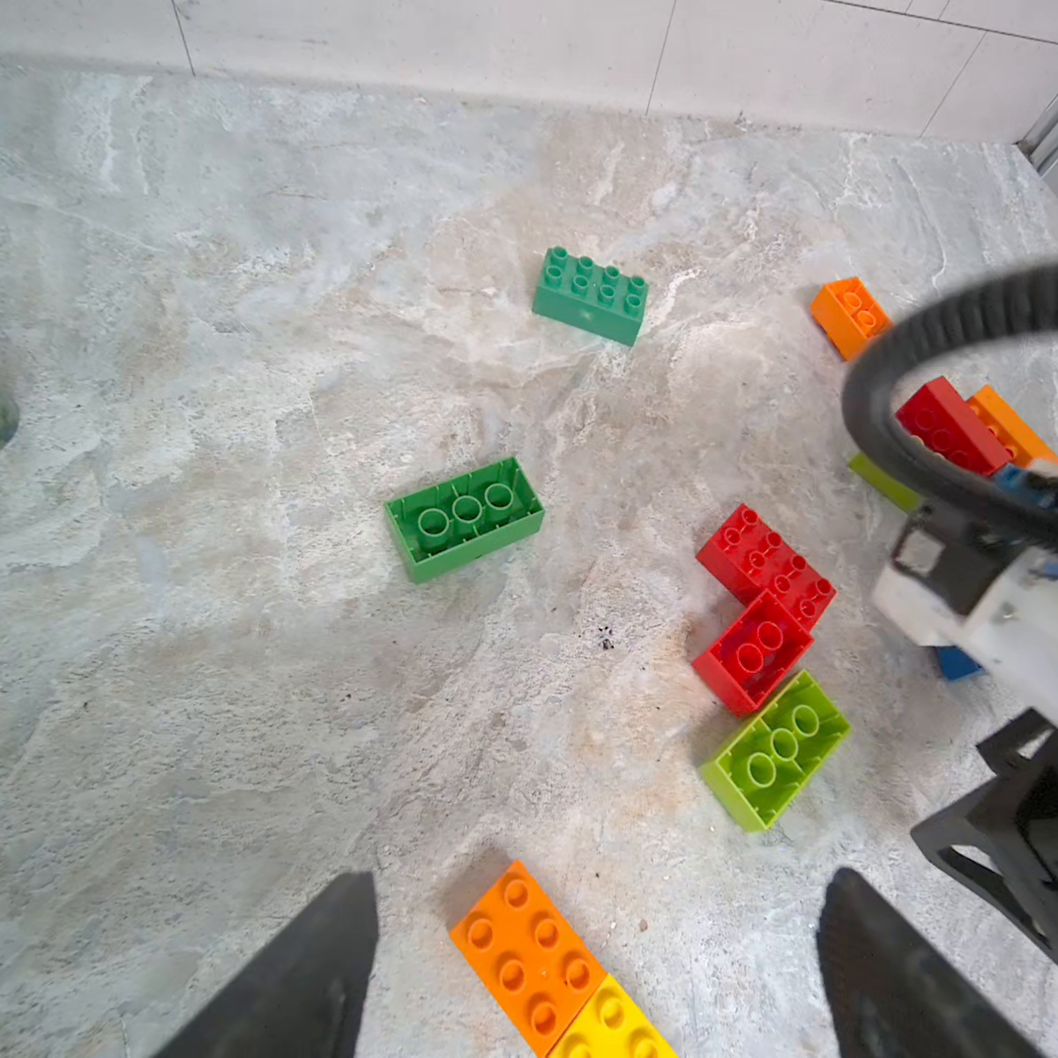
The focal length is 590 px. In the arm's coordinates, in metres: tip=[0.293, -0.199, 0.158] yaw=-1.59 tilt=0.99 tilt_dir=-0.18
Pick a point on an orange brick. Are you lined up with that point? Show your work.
Orange brick: pixel (536, 967)
Spot straight below the gripper: (506, 895)
Error right in the picture ≈ 0.011 m
Error up in the picture ≈ -0.020 m
Picture right, in the arm's axes = (cos(yaw), sin(yaw)) = (cos(-1.59), sin(-1.59)) = (-0.019, -1.000)
Picture up, in the arm's axes = (-sin(yaw), cos(yaw)) = (1.000, -0.019)
Move = error right × picture right + error up × picture up = 0.011 × (-0.019, -1.000) + (-0.020) × (1.000, -0.019) = (-0.020, -0.011) m
Target = tip + move = (0.293, -0.199) + (-0.020, -0.011) = (0.273, -0.210) m
Length of the move = √((-0.020)² + (-0.011)²) = 0.023 m
Lined up (within 0.02 m)? 0.023 ≥ 0.02, so no
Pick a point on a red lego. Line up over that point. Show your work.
Red lego: pixel (759, 648)
Spot straight below the gripper: (506, 895)
Error right in the picture ≈ 0.106 m
Error up in the picture ≈ 0.092 m
Picture right, in the arm's axes = (cos(yaw), sin(yaw)) = (cos(-1.59), sin(-1.59)) = (-0.019, -1.000)
Picture up, in the arm's axes = (-sin(yaw), cos(yaw)) = (1.000, -0.019)
Move = error right × picture right + error up × picture up = 0.106 × (-0.019, -1.000) + 0.092 × (1.000, -0.019) = (0.090, -0.108) m
Target = tip + move = (0.293, -0.199) + (0.090, -0.108) = (0.383, -0.307) m
Length of the move = √(0.090² + (-0.108)²) = 0.141 m
Lined up to begin with (within 0.02 m)? 0.141 ≥ 0.02, so no
